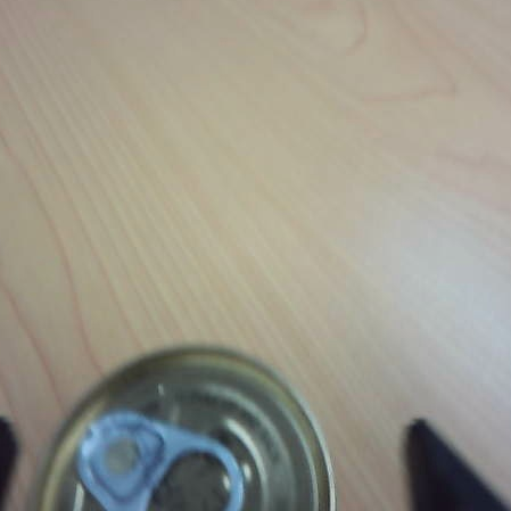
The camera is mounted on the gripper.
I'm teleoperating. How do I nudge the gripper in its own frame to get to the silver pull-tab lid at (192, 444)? 0.9 centimeters left, then 3.4 centimeters down, then 2.4 centimeters forward
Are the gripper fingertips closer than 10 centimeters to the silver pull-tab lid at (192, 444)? yes
